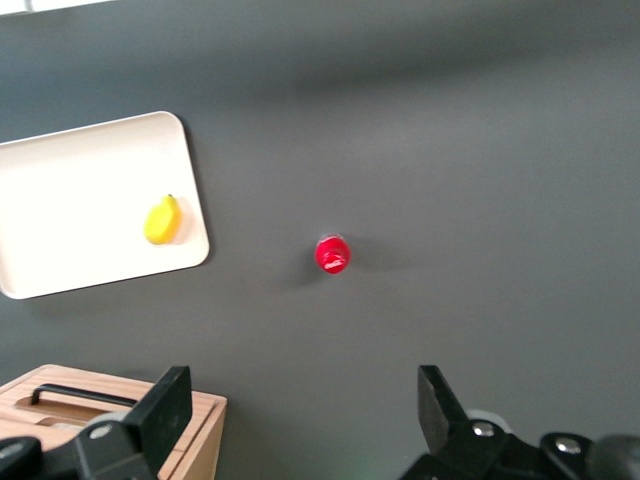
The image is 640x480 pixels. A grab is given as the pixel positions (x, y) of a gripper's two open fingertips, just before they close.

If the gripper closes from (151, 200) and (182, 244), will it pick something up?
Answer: Yes

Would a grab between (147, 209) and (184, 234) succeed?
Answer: Yes

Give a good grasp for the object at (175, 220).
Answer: [[148, 210], [183, 232]]

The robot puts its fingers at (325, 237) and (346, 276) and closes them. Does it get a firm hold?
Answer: Yes

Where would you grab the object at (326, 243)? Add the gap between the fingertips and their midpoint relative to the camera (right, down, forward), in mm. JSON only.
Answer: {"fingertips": [[310, 259], [354, 251]], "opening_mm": 71, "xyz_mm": [13, 23, 609]}

